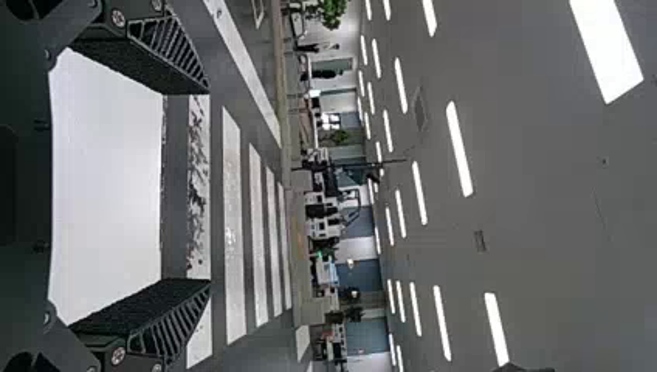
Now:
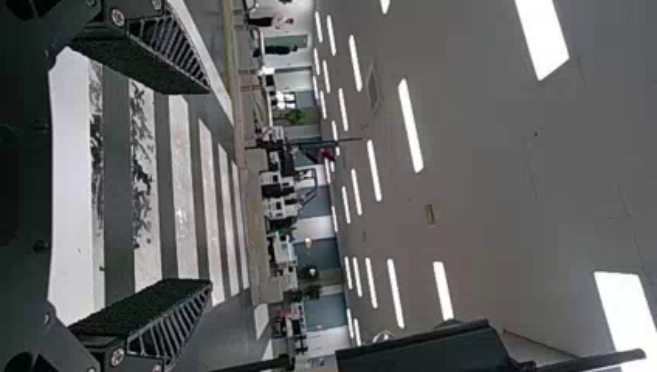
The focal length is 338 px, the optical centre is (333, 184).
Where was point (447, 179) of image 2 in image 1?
[499, 205]
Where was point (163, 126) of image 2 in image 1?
[217, 151]
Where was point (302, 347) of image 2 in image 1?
[343, 371]
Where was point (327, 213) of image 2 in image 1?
[370, 233]
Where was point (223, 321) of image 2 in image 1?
[267, 340]
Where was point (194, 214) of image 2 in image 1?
[242, 235]
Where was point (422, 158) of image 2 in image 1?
[471, 182]
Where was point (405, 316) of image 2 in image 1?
[452, 349]
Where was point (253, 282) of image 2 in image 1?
[295, 302]
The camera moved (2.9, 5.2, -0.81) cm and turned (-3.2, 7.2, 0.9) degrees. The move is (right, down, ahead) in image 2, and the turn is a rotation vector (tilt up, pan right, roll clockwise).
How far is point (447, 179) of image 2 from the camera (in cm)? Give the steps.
Match in image 1: (499, 205)
Lens distortion: small
Corrected for the turn = (499, 205) rotated by (3.2, -7.2, -0.9) degrees = (449, 183)
Shift in y = 183 - 179 = 4 px, too small to triangulate
Depth ≈ 365.8 cm
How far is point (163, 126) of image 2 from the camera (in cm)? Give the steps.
Match in image 1: (217, 151)
Lens distortion: small
Corrected for the turn = (217, 151) rotated by (3.2, -7.2, -0.9) degrees = (165, 132)
Shift in y = 132 - 126 = 6 px, too small to triangulate
Depth ≈ 295.1 cm
